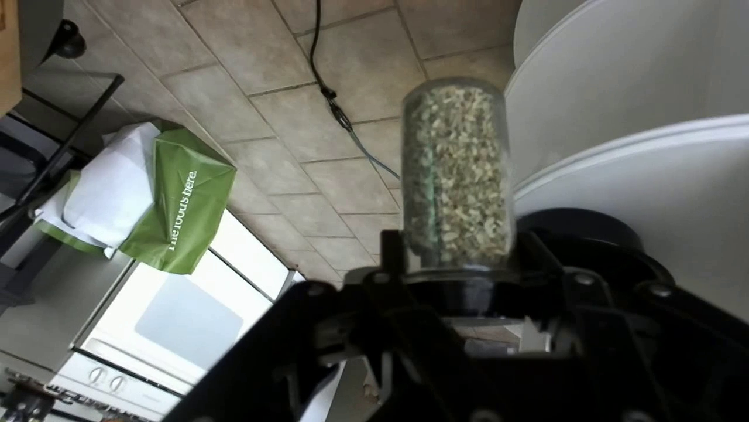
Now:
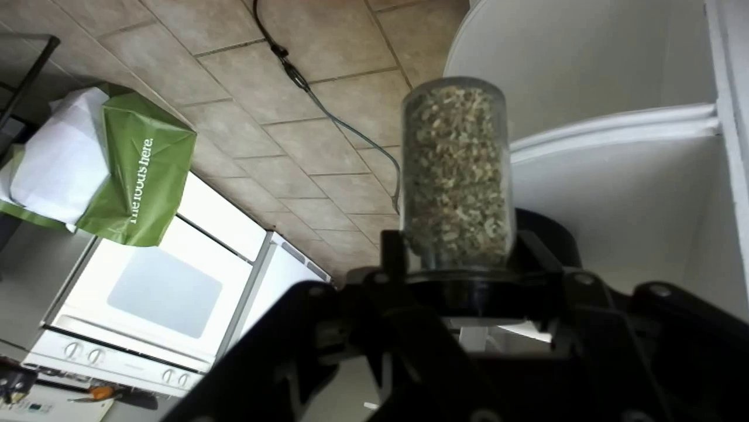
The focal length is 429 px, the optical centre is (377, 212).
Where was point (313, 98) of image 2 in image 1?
[354, 138]
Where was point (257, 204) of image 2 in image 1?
[283, 242]
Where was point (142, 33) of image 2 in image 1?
[202, 74]
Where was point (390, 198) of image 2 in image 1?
hidden
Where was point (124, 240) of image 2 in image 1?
[161, 266]
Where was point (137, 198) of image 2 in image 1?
[177, 226]
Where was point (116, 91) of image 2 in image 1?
[167, 126]
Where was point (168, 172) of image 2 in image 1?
[207, 203]
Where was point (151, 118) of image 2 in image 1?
[197, 152]
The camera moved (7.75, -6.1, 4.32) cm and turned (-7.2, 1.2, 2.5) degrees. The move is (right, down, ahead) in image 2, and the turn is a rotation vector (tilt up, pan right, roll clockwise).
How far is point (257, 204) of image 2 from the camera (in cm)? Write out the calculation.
Match in image 1: (283, 242)
Lens distortion: small
Corrected for the turn = (283, 242) rotated by (7.2, -1.2, -2.5) degrees = (274, 192)
Parallax in x = 274 - 257 = 17 px
Pixels from centre = 274 - 377 = -103 px
Depth = (focal length * move right - pixels from centre * move ahead) / parallax = (429 * 7.75 - (-103) * 4.32) / 17 = (3324.75 - (-444.96)) / 17 = 3769.71 / 17 = 221.7 cm
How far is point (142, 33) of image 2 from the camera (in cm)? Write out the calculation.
Match in image 1: (202, 74)
Lens distortion: small
Corrected for the turn = (202, 74) rotated by (7.2, -1.2, -2.5) degrees = (175, 19)
Parallax in x = 175 - 142 = 33 px
Pixels from centre = 175 - 377 = -202 px
Depth = (focal length * move right - pixels from centre * move ahead) / parallax = (429 * 7.75 - (-202) * 4.32) / 33 = (3324.75 - (-872.64)) / 33 = 4197.39 / 33 = 127.2 cm
